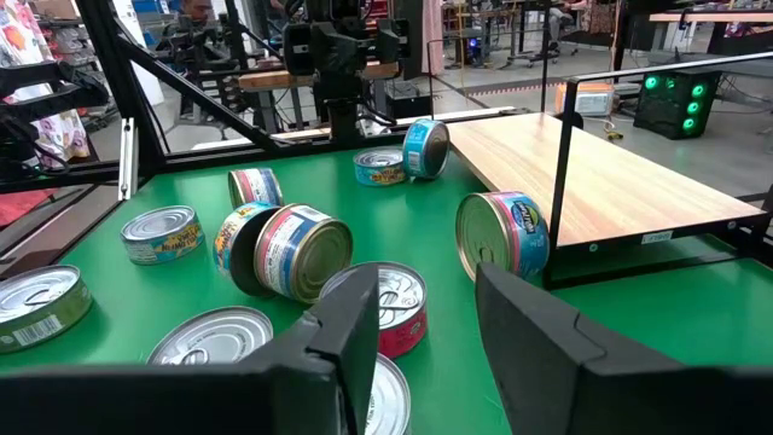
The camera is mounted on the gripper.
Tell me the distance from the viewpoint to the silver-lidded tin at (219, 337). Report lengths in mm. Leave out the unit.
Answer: 287
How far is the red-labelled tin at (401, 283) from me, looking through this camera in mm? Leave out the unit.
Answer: 325
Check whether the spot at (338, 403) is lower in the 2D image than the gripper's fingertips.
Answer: yes
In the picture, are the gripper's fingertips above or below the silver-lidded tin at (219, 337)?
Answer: above
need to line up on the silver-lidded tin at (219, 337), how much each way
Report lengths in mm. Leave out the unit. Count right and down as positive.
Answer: [-134, +129]
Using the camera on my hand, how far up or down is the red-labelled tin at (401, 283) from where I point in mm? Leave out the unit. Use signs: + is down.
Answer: +110
